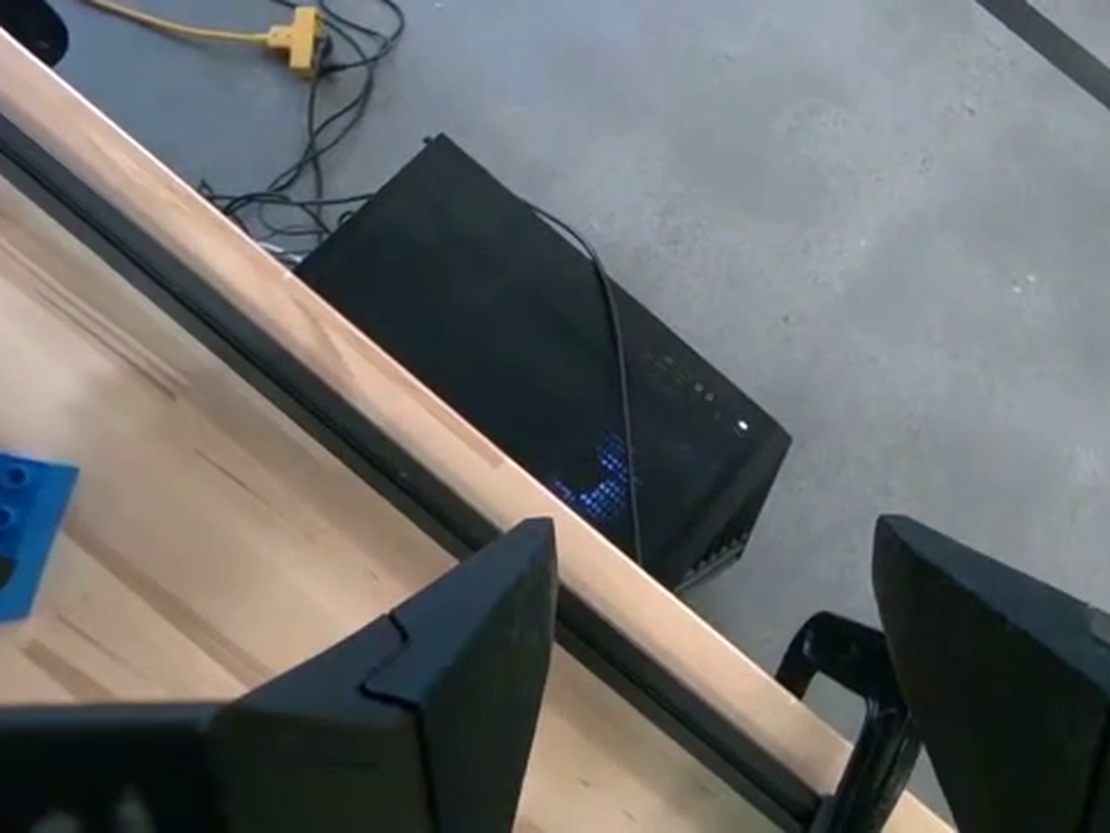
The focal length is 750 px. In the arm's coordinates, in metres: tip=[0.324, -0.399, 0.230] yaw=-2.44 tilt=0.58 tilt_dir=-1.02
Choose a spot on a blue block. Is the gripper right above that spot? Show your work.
Blue block: at (3, 507)
Where the gripper would land: (627, 566)
Offset right in the picture: about -0.246 m
Offset up in the picture: about 0.019 m
Picture right, in the arm's axes = (cos(yaw), sin(yaw)) = (cos(-2.44), sin(-2.44)) = (-0.764, -0.645)
Picture up, in the arm's axes = (-sin(yaw), cos(yaw)) = (0.645, -0.764)
Move = offset right * picture right + offset up * picture up = -0.246 * (-0.764, -0.645) + 0.019 * (0.645, -0.764) = (0.200, 0.144) m
Goal = tip + move = (0.324, -0.399) + (0.200, 0.144) = (0.524, -0.255) m
Distance to move = sqrt(0.200^2 + 0.144^2) = 0.246 m
Lined up (within 0.02 m)? 0.246 >= 0.02, so no
